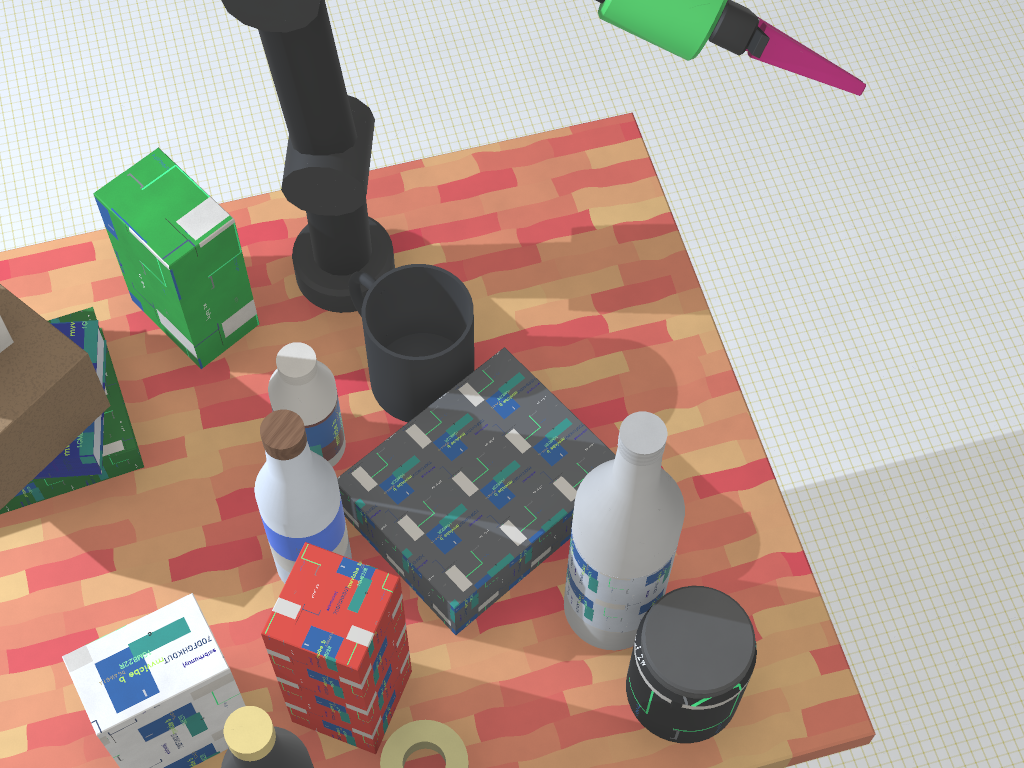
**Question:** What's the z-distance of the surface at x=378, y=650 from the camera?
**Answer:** about 112 cm

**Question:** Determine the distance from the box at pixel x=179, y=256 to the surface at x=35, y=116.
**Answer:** about 122 cm

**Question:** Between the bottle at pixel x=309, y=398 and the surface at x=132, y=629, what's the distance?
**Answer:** about 23 cm

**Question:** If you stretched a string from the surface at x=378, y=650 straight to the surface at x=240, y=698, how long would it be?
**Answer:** about 12 cm

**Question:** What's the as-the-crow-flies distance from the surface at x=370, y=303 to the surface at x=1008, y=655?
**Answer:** about 107 cm

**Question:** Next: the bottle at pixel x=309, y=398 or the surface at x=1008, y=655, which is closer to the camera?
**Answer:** the bottle at pixel x=309, y=398

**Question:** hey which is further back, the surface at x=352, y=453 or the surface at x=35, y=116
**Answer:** the surface at x=35, y=116

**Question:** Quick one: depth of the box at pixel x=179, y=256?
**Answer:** about 126 cm

